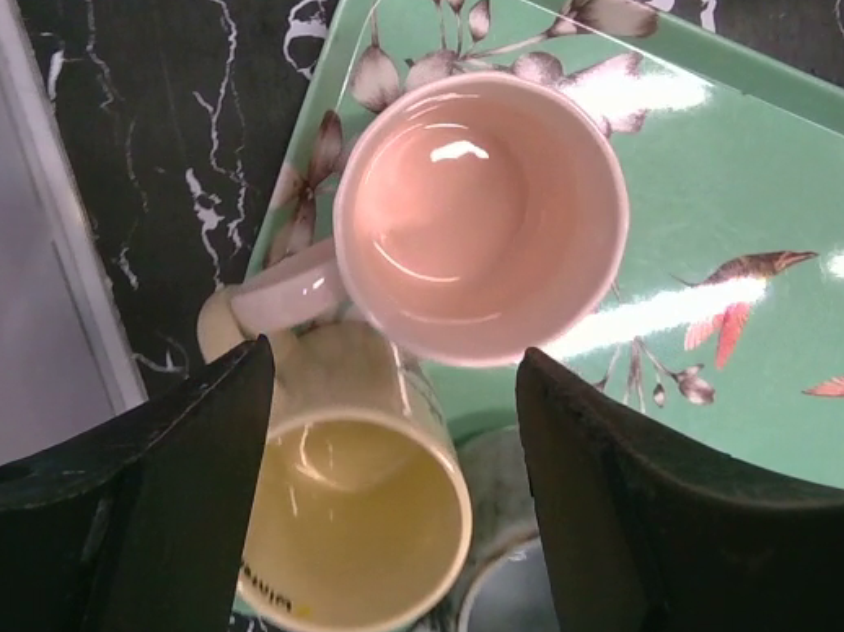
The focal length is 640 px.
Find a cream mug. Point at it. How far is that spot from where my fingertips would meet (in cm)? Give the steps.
Where the fingertips would meet: pixel (390, 361), depth: about 14.9 cm
Cream mug: pixel (478, 243), depth: about 27.4 cm
Ahead = object depth - fingertip depth = 27.4 - 14.9 = 12.5 cm
Right of the fingertips: about 3.6 cm
Down from the fingertips: about -3.4 cm
Total distance = sqrt(ahead^2 + right^2 + down^2) = sqrt(12.5^2 + 3.6^2 + (-3.4)^2) = 13.4 cm
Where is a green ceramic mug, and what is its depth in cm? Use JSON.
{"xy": [496, 618], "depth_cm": 24.6}
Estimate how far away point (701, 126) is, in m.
0.275
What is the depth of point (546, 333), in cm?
19.7
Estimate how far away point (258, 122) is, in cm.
26.6
